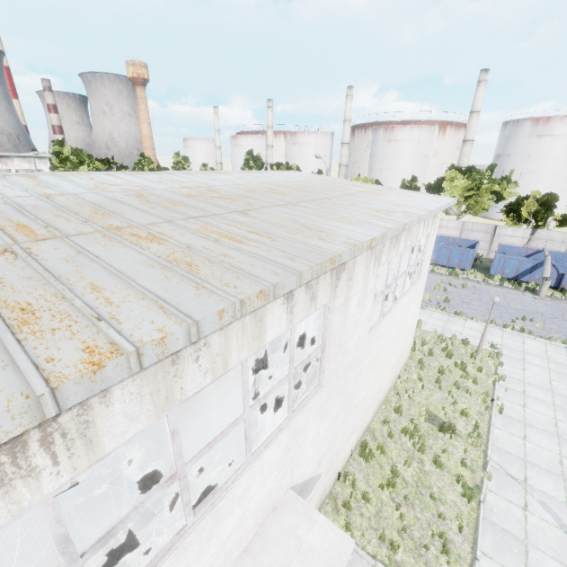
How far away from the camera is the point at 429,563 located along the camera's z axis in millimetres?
7339

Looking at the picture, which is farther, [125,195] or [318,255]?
[125,195]

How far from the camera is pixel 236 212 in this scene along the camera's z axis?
234 inches

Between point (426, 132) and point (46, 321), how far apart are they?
73.3m

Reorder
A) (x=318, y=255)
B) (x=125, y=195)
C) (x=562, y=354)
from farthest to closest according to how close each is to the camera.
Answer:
1. (x=562, y=354)
2. (x=125, y=195)
3. (x=318, y=255)

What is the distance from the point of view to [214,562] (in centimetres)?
437

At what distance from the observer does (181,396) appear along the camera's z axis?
301 centimetres

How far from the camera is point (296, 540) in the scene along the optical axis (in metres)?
5.21

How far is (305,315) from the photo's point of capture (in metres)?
4.74

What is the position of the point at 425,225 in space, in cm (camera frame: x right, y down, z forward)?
(511, -207, 1035)

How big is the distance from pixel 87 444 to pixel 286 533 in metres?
4.74

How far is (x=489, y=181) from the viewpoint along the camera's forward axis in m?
33.9

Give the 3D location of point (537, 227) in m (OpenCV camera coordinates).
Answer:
(26.14, -5.73, 29.57)

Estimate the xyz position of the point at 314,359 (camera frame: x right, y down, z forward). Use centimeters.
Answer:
(148, 359, 1356)

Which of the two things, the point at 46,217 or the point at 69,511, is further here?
the point at 69,511

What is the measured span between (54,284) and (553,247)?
39127 millimetres

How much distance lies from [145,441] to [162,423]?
834 millimetres

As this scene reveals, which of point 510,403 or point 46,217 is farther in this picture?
point 510,403

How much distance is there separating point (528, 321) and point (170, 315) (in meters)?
23.8

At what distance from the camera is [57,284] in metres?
2.68

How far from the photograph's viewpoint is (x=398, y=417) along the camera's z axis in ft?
38.0

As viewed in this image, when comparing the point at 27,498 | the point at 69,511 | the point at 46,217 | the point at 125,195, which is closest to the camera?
the point at 27,498

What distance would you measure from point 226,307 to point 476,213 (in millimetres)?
40735
